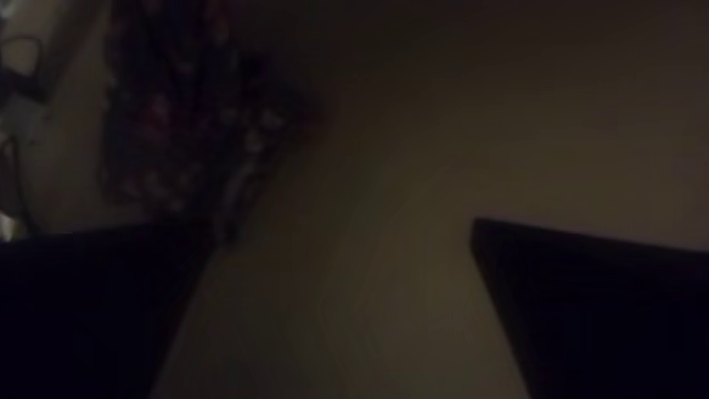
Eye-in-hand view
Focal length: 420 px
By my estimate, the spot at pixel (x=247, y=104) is 0.29 metres from the camera.
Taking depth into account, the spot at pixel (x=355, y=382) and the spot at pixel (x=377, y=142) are 0.17 metres apart.
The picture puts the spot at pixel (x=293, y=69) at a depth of 0.32 metres.
